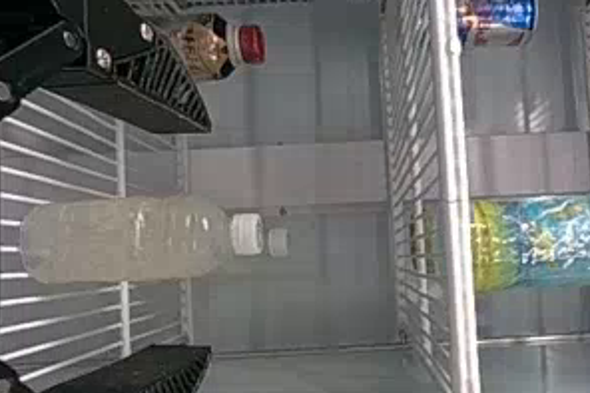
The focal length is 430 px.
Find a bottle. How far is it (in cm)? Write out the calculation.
Position in the image: (118, 240)
Endpoints: (20, 245), (263, 233)
Size in pixels = √((263 - 20)² + (245 - 233)²) = 243 px
True size ≈ 16.0 cm
Distance from the camera = focal length × true size / size in pixels = 430 × 16.0 / 243 = 28.3 cm
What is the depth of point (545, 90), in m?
0.61
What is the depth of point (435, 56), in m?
0.25
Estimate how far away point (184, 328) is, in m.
0.56
